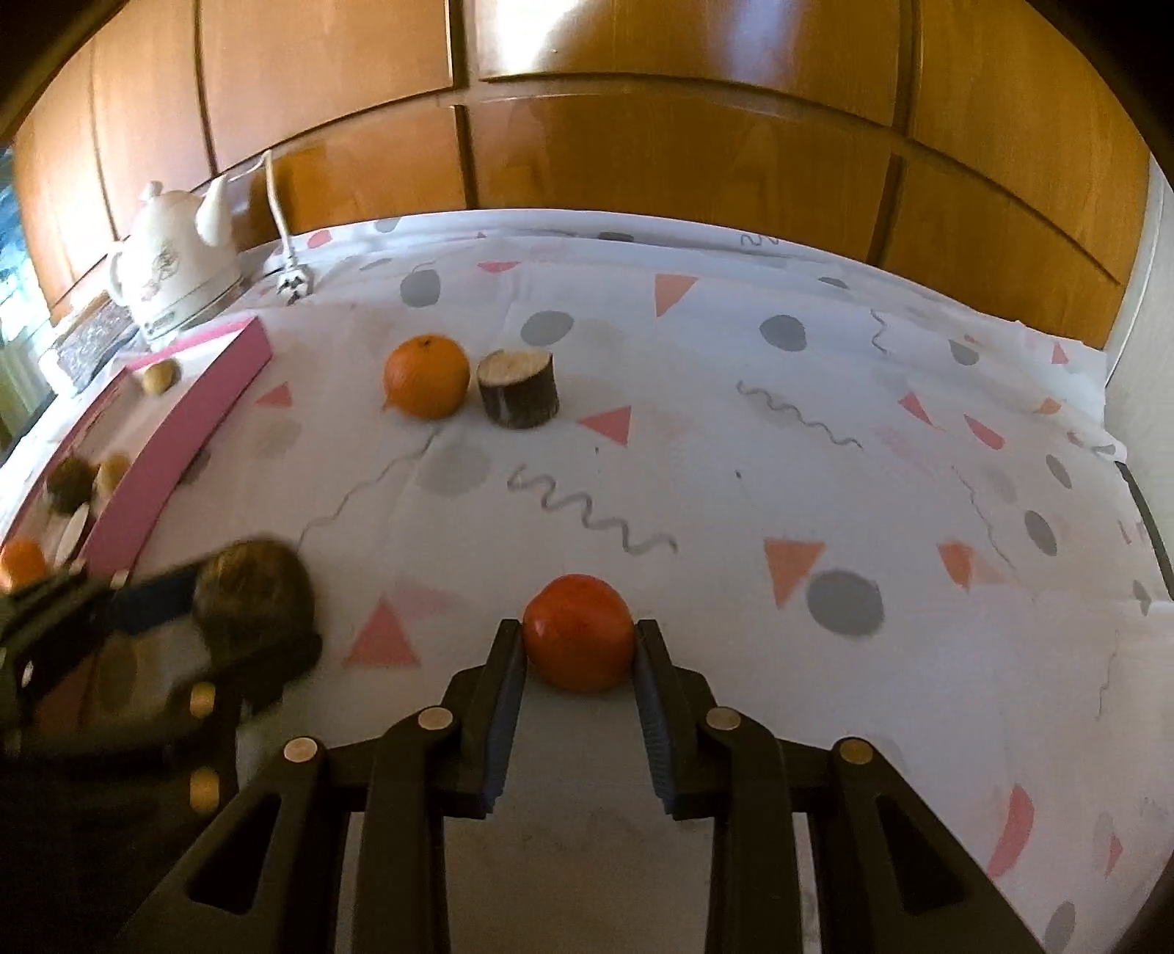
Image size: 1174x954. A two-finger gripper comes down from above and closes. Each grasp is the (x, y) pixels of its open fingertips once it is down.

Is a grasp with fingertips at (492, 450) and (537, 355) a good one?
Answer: Yes

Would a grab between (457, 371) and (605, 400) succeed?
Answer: No

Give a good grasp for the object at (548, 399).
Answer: [[473, 432], [575, 376]]

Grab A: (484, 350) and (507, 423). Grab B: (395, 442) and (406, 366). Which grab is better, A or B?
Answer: B

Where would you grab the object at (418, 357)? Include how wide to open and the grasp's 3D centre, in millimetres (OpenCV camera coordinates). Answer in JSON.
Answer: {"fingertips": [[376, 391], [493, 386]], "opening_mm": 59, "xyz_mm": [-66, -57, 196]}

